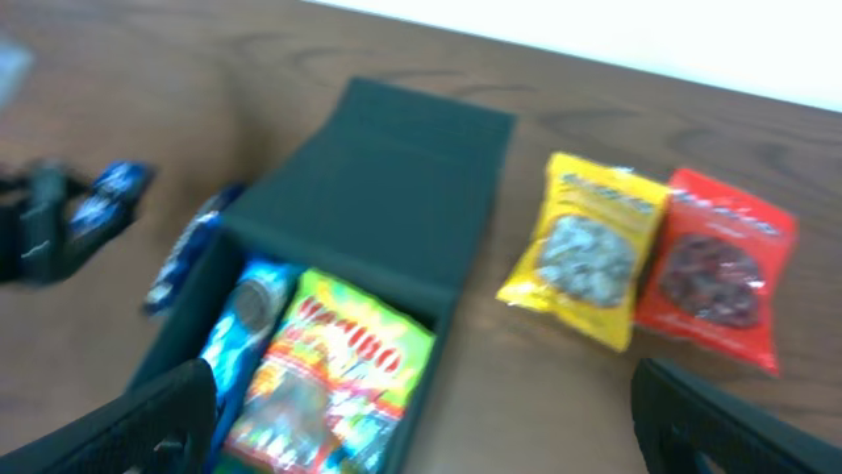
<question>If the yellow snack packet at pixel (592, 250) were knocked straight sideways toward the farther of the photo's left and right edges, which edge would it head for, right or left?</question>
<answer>left</answer>
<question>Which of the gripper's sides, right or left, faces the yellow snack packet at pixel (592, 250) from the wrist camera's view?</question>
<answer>right</answer>
